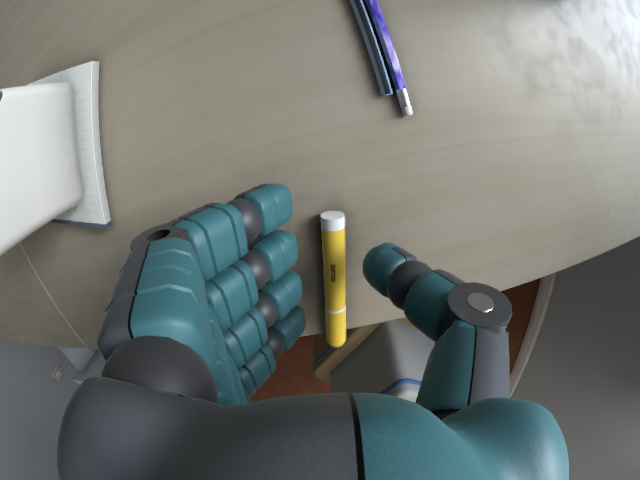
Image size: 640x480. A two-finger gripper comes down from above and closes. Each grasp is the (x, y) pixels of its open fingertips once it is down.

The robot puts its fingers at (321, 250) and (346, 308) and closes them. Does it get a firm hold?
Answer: No

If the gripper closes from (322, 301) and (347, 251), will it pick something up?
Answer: No

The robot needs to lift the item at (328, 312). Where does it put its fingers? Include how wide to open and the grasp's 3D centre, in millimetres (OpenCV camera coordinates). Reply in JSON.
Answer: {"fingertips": [[310, 285], [358, 283]], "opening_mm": 38, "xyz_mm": [11, 35, 218]}

